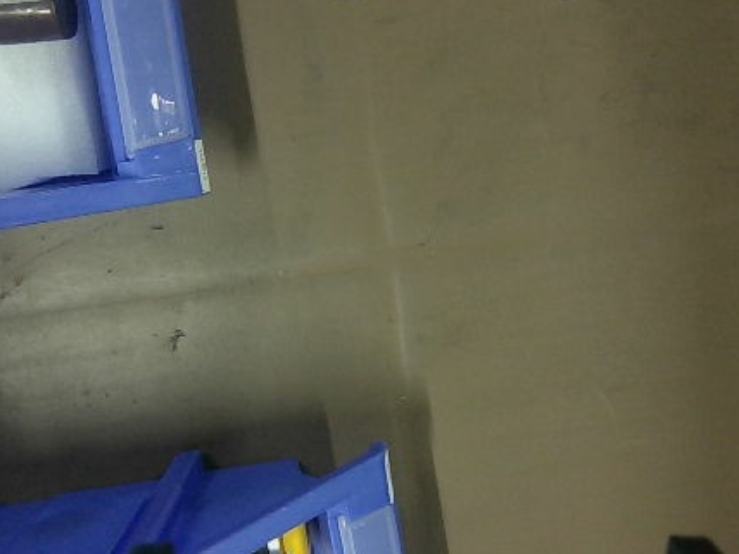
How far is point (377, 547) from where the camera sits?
37.3cm

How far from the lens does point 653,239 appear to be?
42.3cm

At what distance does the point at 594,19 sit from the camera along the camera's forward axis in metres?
0.402

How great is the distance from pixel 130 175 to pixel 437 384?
0.195 m

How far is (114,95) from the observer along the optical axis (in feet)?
1.151

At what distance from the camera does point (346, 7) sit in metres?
0.400

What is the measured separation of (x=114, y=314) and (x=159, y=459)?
8.5 cm

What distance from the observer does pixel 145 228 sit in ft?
1.379

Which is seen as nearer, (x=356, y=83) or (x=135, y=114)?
(x=135, y=114)

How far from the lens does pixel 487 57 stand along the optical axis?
40.5 cm

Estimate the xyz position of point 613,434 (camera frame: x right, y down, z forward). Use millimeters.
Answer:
(135, 87, 443)

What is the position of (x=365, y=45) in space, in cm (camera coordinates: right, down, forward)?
(-0.2, -11.7, 40.4)

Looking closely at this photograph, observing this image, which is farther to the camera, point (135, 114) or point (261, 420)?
point (261, 420)

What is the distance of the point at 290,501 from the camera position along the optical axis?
0.340 m

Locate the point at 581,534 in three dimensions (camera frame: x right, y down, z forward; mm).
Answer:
(119, 145, 454)

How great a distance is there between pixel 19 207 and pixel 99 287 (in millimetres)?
101

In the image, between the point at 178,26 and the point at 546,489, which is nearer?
the point at 178,26

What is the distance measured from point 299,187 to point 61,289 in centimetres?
13.9

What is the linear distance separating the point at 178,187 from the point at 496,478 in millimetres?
238

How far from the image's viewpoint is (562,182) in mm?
417

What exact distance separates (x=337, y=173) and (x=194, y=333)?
11.6 cm
